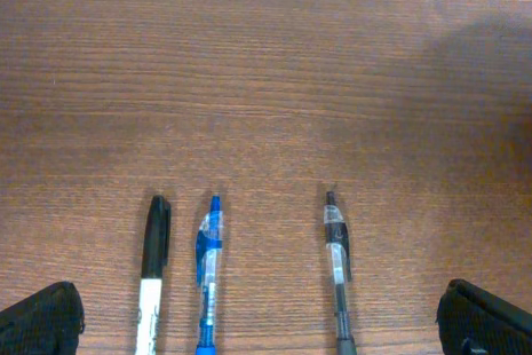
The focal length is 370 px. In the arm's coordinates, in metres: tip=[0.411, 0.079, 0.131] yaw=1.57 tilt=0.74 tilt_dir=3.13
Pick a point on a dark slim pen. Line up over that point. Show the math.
Dark slim pen: pixel (159, 210)
Going straight down, the gripper lands at: (261, 288)
Gap right in the image ≈ -0.064 m
Gap up in the image ≈ 0.047 m
Image right, in the arm's axes = (cos(yaw), sin(yaw)) = (cos(1.57), sin(1.57)) = (0.001, 1.000)
Image up, in the arm's axes = (-sin(yaw), cos(yaw)) = (-1.000, 0.001)
Move = gap right × image right + gap up × image up = -0.064 × (0.001, 1.000) + 0.047 × (-1.000, 0.001) = (-0.047, -0.064) m
Target = tip + move = (0.411, 0.079) + (-0.047, -0.064) = (0.364, 0.015) m
Length of the move = √((-0.047)² + (-0.064)²) = 0.079 m
Lined up already (within 0.02 m)? 0.079 ≥ 0.02, so no
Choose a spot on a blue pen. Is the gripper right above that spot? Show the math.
Blue pen: pixel (211, 228)
Going straight down, the gripper lands at: (261, 288)
Gap right in the image ≈ -0.032 m
Gap up in the image ≈ 0.036 m
Image right, in the arm's axes = (cos(yaw), sin(yaw)) = (cos(1.57), sin(1.57)) = (0.001, 1.000)
Image up, in the arm's axes = (-sin(yaw), cos(yaw)) = (-1.000, 0.001)
Move = gap right × image right + gap up × image up = -0.032 × (0.001, 1.000) + 0.036 × (-1.000, 0.001) = (-0.036, -0.032) m
Target = tip + move = (0.411, 0.079) + (-0.036, -0.032) = (0.375, 0.047) m
Length of the move = √((-0.036)² + (-0.032)²) = 0.048 m
Lined up (within 0.02 m)? 0.048 ≥ 0.02, so no
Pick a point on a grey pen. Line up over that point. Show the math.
Grey pen: pixel (338, 236)
Going straight down, the gripper lands at: (261, 288)
Gap right in the image ≈ 0.047 m
Gap up in the image ≈ 0.031 m
Image right, in the arm's axes = (cos(yaw), sin(yaw)) = (cos(1.57), sin(1.57)) = (0.001, 1.000)
Image up, in the arm's axes = (-sin(yaw), cos(yaw)) = (-1.000, 0.001)
Move = gap right × image right + gap up × image up = 0.047 × (0.001, 1.000) + 0.031 × (-1.000, 0.001) = (-0.031, 0.047) m
Target = tip + move = (0.411, 0.079) + (-0.031, 0.047) = (0.380, 0.126) m
Length of the move = √((-0.031)² + 0.047²) = 0.056 m
Lined up already (within 0.02 m)? 0.056 ≥ 0.02, so no
